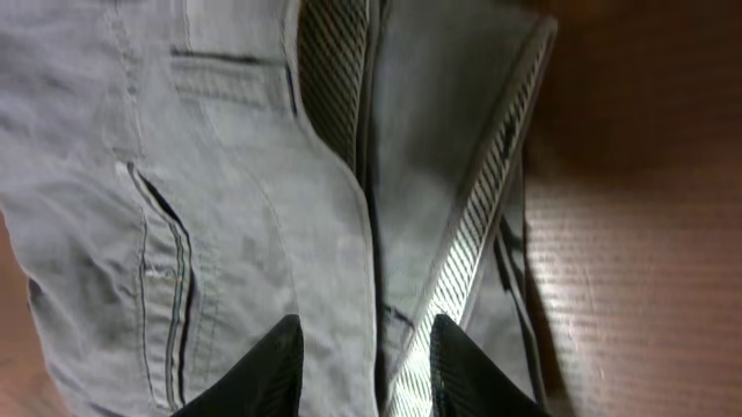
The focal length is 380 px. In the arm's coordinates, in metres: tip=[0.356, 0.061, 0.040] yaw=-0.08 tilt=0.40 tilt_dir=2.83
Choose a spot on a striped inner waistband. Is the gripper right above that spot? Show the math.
Striped inner waistband: at (465, 266)
Spot straight below the gripper: (411, 274)
Gap right in the image ≈ 0.018 m
Gap up in the image ≈ 0.006 m
Image right, in the arm's axes = (cos(yaw), sin(yaw)) = (cos(-0.08), sin(-0.08)) = (0.997, -0.080)
Image up, in the arm's axes = (-sin(yaw), cos(yaw)) = (0.080, 0.997)
Move = gap right · image right + gap up · image up = 0.018 · (0.997, -0.080) + 0.006 · (0.080, 0.997) = (0.018, 0.005) m
New position = tip + move = (0.356, 0.061) + (0.018, 0.005) = (0.374, 0.066) m
Distance to move = √(0.018² + 0.005²) = 0.019 m
Lined up (within 0.02 m)? 0.019 < 0.02, so yes
